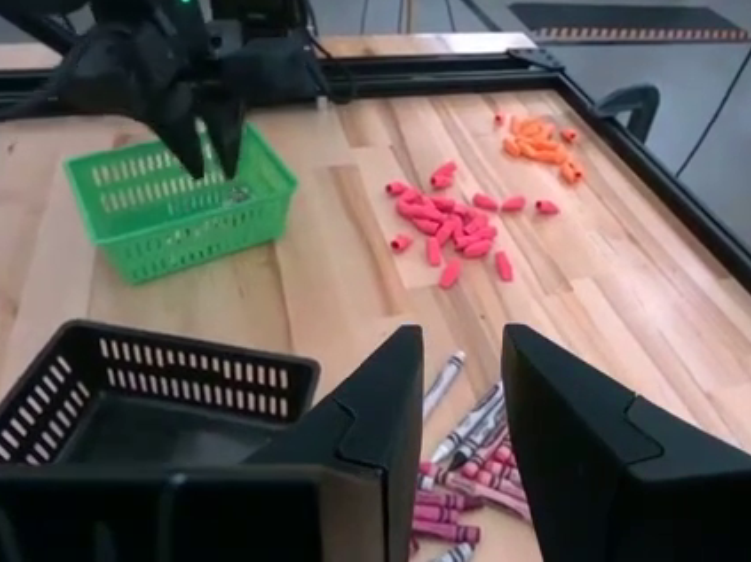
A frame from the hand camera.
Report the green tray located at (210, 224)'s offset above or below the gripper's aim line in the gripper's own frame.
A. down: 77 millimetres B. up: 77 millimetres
A
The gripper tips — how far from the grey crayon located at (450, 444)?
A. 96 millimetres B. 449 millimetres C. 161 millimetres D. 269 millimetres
D
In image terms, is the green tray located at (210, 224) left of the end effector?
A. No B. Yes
B
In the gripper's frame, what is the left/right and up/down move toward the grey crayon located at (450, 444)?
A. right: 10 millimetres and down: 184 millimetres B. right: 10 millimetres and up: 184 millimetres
A
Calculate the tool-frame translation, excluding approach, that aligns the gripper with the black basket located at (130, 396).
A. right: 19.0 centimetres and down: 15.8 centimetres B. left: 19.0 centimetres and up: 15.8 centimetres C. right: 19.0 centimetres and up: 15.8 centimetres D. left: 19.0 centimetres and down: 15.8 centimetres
D
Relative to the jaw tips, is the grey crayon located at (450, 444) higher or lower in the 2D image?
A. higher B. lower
B
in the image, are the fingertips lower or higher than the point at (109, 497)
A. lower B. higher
B
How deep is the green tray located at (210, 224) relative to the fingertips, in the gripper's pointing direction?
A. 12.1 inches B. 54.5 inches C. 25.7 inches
A
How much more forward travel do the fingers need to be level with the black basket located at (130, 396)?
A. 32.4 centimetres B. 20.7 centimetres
B
